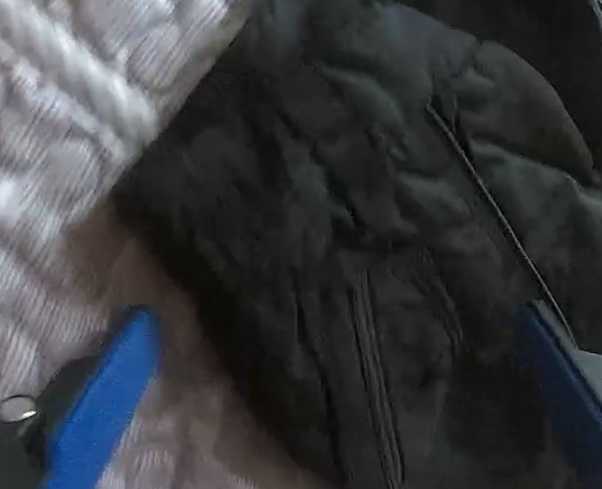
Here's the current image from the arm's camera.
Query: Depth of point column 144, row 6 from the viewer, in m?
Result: Around 0.110 m
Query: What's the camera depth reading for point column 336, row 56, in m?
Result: Around 0.125 m
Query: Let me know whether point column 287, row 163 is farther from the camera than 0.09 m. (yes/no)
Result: Yes
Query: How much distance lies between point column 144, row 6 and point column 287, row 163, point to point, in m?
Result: Around 0.056 m
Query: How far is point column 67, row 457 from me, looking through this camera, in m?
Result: Around 0.073 m
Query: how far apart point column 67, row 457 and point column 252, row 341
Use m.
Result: Around 0.064 m
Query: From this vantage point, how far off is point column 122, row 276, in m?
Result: Around 0.122 m
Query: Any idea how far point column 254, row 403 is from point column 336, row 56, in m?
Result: Around 0.108 m
